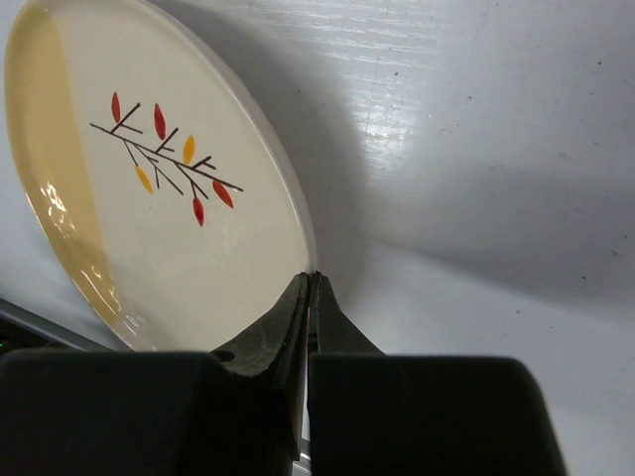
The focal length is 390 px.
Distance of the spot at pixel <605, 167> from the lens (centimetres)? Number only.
12.5

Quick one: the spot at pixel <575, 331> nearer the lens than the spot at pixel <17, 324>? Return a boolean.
True

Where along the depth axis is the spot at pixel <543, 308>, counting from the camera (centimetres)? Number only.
15.7

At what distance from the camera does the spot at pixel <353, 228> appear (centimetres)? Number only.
17.4

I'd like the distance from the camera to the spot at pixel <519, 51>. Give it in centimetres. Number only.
11.9

